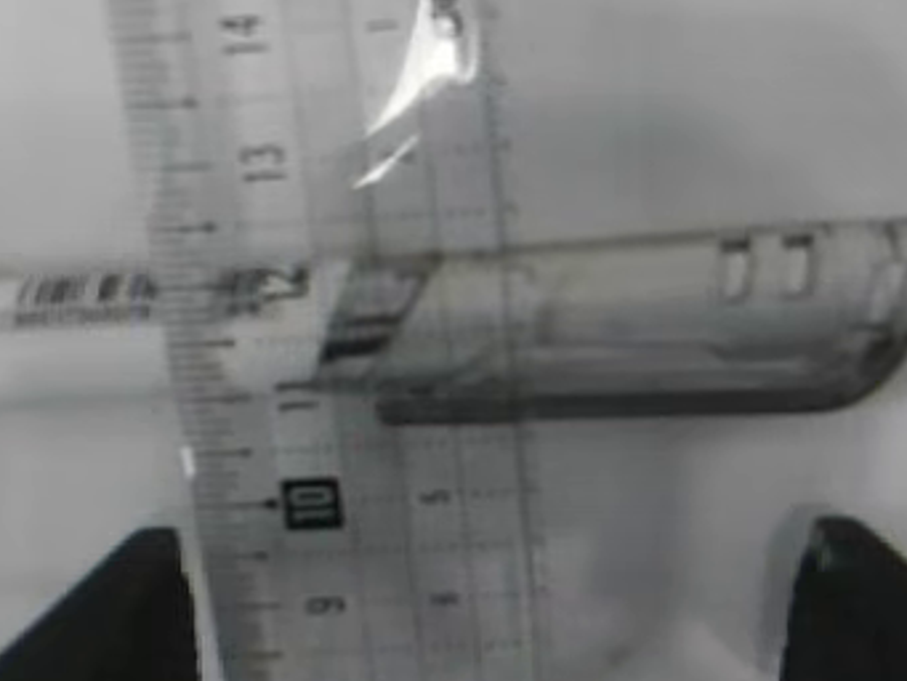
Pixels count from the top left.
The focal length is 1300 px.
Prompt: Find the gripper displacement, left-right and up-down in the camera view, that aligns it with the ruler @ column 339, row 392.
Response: Left by 1.3cm; up by 1.8cm

